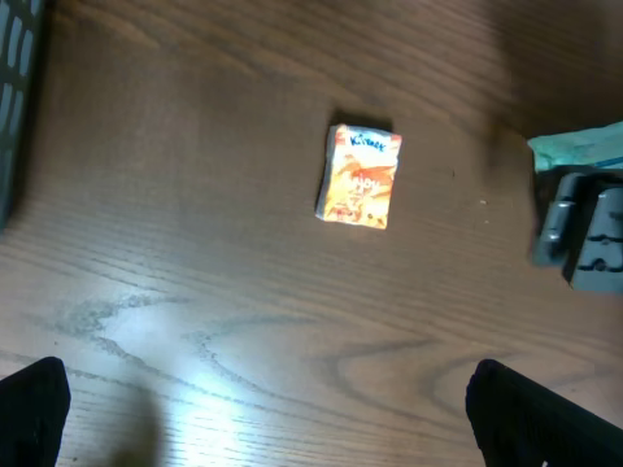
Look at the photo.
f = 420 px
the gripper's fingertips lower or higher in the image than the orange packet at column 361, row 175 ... lower
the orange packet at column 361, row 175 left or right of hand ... right
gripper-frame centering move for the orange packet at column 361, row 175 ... 3 inches to the right; 1 inch down
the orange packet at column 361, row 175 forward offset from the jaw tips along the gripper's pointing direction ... 9 inches
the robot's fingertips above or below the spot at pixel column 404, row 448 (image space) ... above
